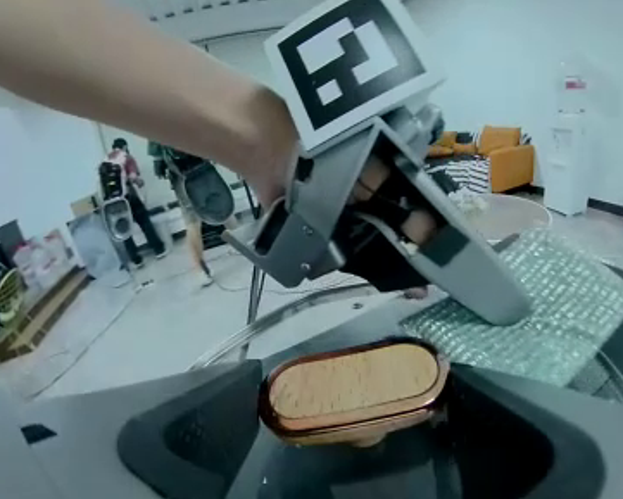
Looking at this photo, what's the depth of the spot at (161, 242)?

Around 3158 mm

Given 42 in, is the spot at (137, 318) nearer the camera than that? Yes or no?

No

